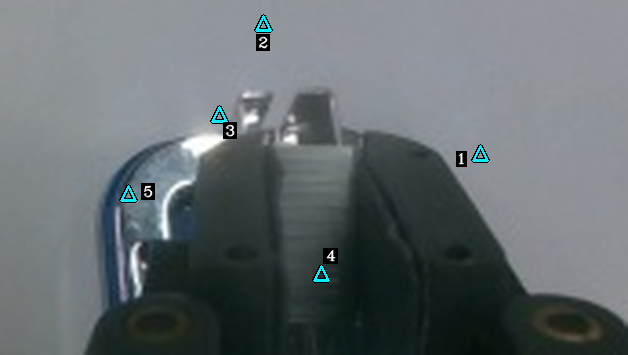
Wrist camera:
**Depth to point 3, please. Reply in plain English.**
The camera is separated from point 3 by 157 mm.

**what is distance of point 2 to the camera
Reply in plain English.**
Measured from the camera, point 2 is 167 mm away.

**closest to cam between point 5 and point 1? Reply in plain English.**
For point 5 versus point 1, closer to the camera is point 5.

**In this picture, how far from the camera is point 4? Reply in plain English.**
The estimated depth of point 4 from the camera is 98 mm.

